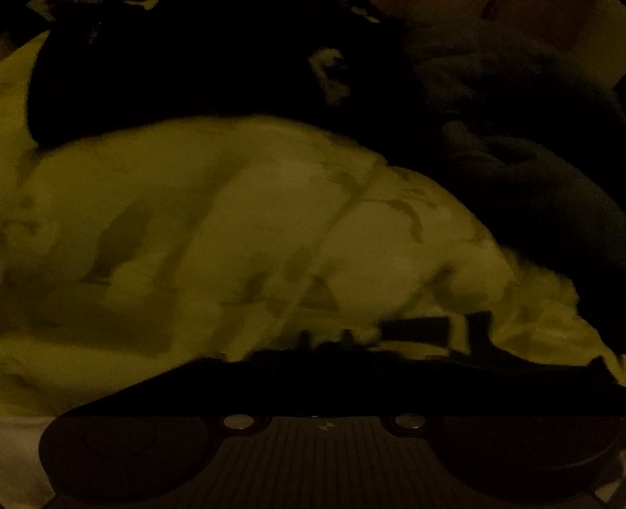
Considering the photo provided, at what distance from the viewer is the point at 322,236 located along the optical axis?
0.576 feet

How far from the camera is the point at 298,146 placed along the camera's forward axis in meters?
0.183

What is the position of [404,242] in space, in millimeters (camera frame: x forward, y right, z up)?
(192, 57, 14)

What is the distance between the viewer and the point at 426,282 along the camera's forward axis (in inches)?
7.44

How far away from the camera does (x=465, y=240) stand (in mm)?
213

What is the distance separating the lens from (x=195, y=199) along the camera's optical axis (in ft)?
0.481

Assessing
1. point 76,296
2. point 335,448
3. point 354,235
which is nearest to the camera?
point 335,448

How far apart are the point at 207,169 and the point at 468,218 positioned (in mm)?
207

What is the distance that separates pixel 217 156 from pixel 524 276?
0.302 metres

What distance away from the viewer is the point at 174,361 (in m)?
0.140

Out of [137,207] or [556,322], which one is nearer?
[137,207]

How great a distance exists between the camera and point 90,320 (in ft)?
0.401

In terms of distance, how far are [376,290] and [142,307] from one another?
136mm

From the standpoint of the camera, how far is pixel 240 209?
157 millimetres

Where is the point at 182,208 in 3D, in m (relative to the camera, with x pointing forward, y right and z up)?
(0.143, -0.075, 0.029)

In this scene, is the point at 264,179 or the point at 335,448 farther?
the point at 264,179

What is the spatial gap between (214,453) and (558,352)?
0.316 m

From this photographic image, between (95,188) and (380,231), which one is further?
(380,231)

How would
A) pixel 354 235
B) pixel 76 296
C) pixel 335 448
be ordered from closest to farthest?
pixel 335 448
pixel 76 296
pixel 354 235

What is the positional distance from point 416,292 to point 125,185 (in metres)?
0.188

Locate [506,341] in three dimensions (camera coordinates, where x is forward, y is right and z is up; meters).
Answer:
(0.218, 0.167, -0.071)

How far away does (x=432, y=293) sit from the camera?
193 millimetres

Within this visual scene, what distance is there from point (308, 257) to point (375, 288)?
0.150 ft
